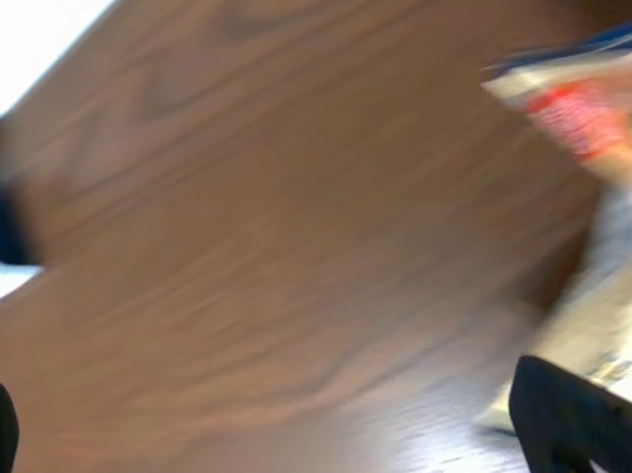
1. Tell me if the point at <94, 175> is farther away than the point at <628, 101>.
Yes.
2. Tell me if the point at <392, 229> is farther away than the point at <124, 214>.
No.
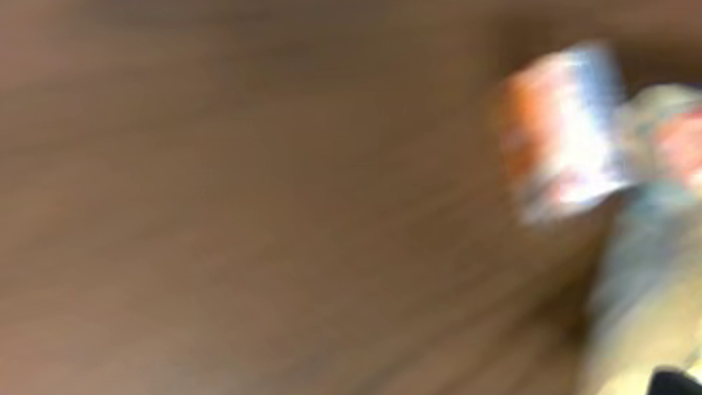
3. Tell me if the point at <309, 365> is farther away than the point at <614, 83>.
No.
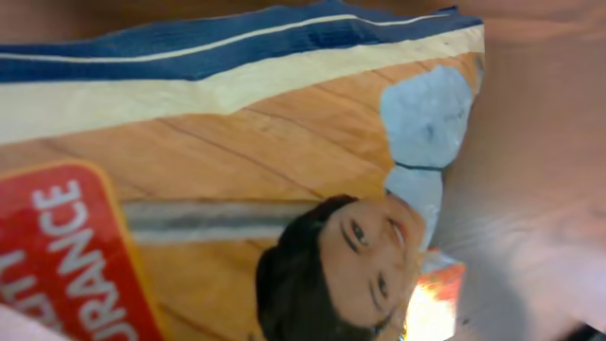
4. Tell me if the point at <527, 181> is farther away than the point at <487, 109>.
Yes.
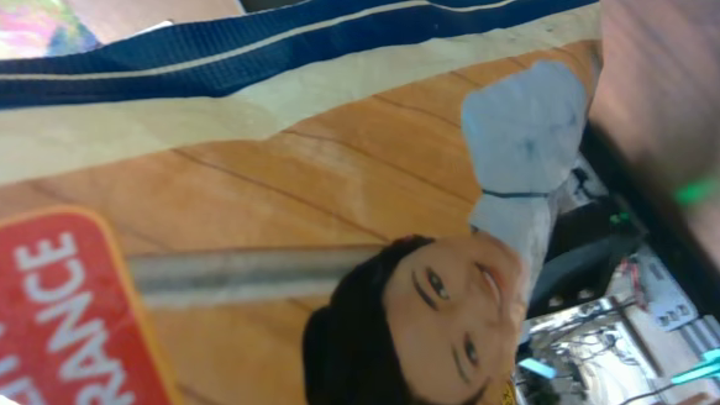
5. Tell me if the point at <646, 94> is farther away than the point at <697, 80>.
Yes.
